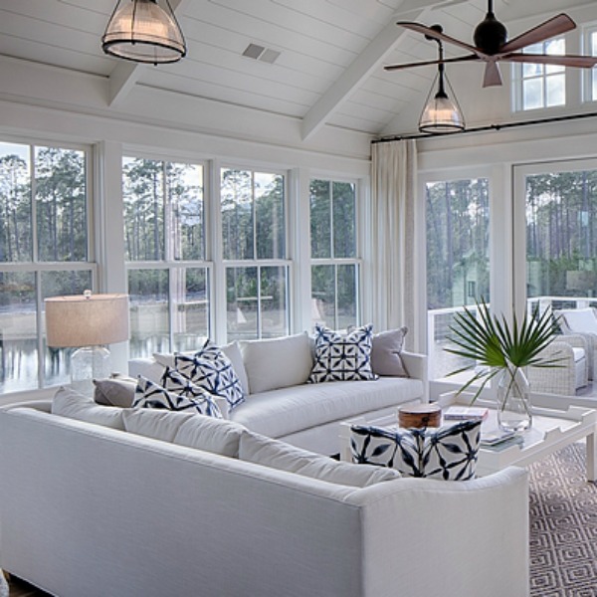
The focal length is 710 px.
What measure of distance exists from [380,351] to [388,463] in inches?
125

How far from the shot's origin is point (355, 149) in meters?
6.64

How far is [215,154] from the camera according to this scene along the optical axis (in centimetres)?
535

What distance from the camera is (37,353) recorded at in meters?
4.36

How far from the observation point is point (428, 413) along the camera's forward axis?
3.91 metres

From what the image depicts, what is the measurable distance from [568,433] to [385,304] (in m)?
3.01

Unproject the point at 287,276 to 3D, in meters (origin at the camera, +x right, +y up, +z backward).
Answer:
(-0.10, 0.19, -6.12)

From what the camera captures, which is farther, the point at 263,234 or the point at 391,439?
the point at 263,234

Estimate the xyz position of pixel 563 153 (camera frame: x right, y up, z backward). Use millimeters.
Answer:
(2143, 1170, -5758)

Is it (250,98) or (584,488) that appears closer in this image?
(584,488)

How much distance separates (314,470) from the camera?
211cm

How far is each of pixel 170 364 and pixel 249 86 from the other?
91.9 inches

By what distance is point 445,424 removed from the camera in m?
3.99

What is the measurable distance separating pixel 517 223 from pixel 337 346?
2.17 meters

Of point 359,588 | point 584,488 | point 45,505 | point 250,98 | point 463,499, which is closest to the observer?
point 359,588

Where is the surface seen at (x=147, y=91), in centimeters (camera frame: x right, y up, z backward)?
(-101, 140, -479)

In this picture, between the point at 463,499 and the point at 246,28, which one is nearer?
the point at 463,499

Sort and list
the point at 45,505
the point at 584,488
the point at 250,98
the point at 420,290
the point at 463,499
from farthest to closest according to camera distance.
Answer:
the point at 420,290 > the point at 250,98 > the point at 584,488 > the point at 45,505 > the point at 463,499

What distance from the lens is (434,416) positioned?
12.8ft

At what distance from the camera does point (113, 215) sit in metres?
4.67

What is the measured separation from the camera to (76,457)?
2613 millimetres

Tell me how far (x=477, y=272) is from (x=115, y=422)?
4.42m

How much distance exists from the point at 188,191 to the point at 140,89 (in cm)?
88
